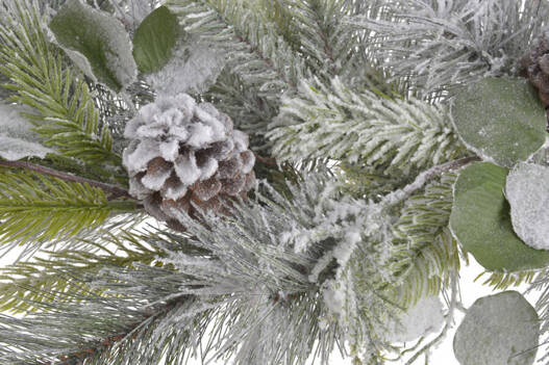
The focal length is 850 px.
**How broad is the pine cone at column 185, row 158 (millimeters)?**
63

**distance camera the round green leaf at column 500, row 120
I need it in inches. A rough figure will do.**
17

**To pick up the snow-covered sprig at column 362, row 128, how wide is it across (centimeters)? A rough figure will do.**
4

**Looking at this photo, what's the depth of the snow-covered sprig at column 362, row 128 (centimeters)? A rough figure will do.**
44

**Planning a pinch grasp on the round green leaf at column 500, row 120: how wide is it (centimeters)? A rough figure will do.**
5

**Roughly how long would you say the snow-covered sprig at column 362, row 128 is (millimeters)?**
94

